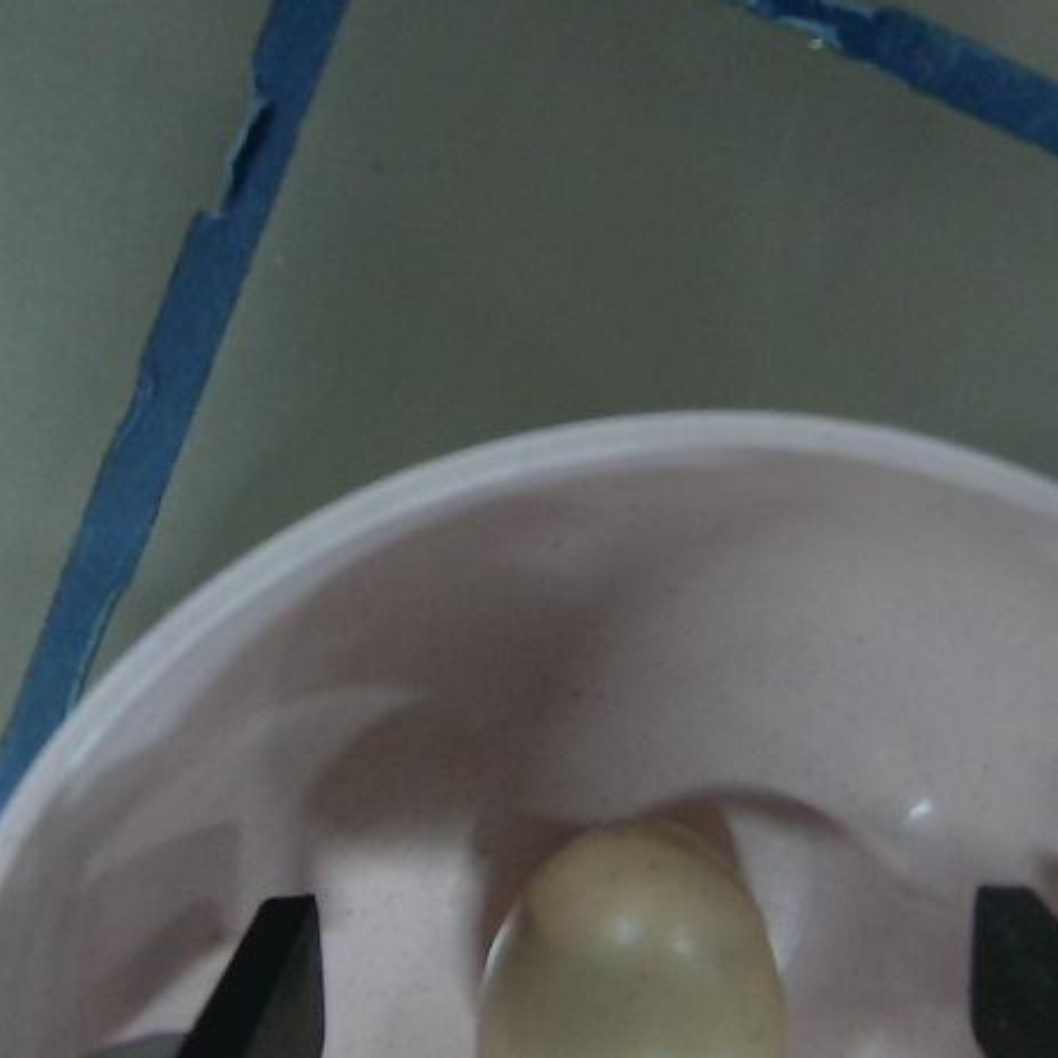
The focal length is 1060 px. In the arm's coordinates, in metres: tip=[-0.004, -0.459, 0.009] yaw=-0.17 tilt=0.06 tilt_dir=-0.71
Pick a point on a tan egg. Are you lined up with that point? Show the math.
Tan egg: pixel (629, 962)
Where the gripper would land: (638, 918)
Error right in the image ≈ -0.004 m
Error up in the image ≈ 0.004 m
Image right, in the arm's axes = (cos(yaw), sin(yaw)) = (cos(-0.17), sin(-0.17)) = (0.986, -0.169)
Image up, in the arm's axes = (-sin(yaw), cos(yaw)) = (0.169, 0.986)
Move = error right × image right + error up × image up = -0.004 × (0.986, -0.169) + 0.004 × (0.169, 0.986) = (-0.003, 0.005) m
Goal = tip + move = (-0.004, -0.459) + (-0.003, 0.005) = (-0.007, -0.454) m
Distance to move = √((-0.003)² + 0.005²) = 0.006 m
Lined up (within 0.02 m)? 0.006 < 0.02, so yes
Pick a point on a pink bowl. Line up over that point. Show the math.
Pink bowl: pixel (737, 557)
Where the gripper would land: (638, 918)
Error right in the image ≈ 0.015 m
Error up in the image ≈ 0.054 m
Image right, in the arm's axes = (cos(yaw), sin(yaw)) = (cos(-0.17), sin(-0.17)) = (0.986, -0.169)
Image up, in the arm's axes = (-sin(yaw), cos(yaw)) = (0.169, 0.986)
Move = error right × image right + error up × image up = 0.015 × (0.986, -0.169) + 0.054 × (0.169, 0.986) = (0.024, 0.051) m
Goal = tip + move = (-0.004, -0.459) + (0.024, 0.051) = (0.020, -0.408) m
Distance to move = √(0.024² + 0.051²) = 0.056 m
Already lined up (within 0.02 m)? 0.056 ≥ 0.02, so no
